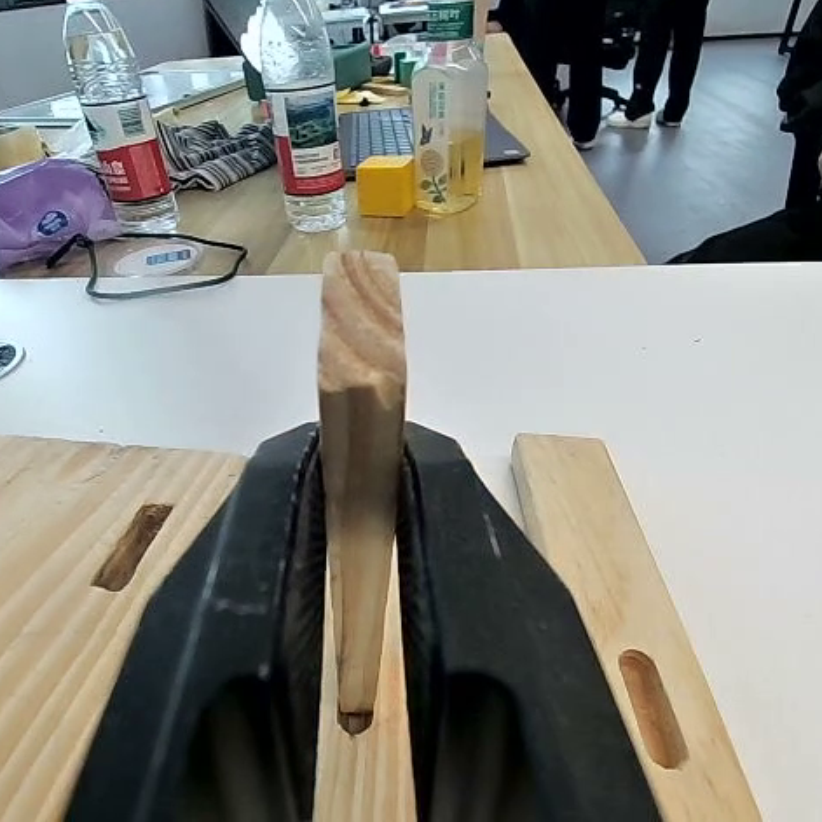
Q: Hey, how wide's the crossbar located at (358,377)?
A: 0.011 m
